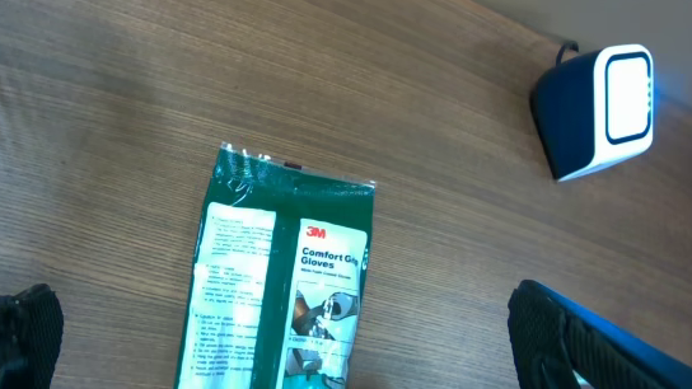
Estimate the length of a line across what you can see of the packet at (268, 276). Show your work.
Physical size ≈ 13.1 cm
Edges: (194, 265), (362, 291)
Apparent size = √((362 − 194)² + (291 − 265)²) = 170 px
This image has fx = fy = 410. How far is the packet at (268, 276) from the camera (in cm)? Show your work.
Depth = focal length × physical size / apparent size = 410 × 13.1 / 170 = 31.6 cm
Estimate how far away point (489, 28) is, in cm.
46.7
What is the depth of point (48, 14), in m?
0.310
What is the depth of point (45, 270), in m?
0.268
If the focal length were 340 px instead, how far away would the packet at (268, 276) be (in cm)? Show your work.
Depth = focal length × physical size / apparent size = 340 × 13.1 / 170 = 26.2 cm
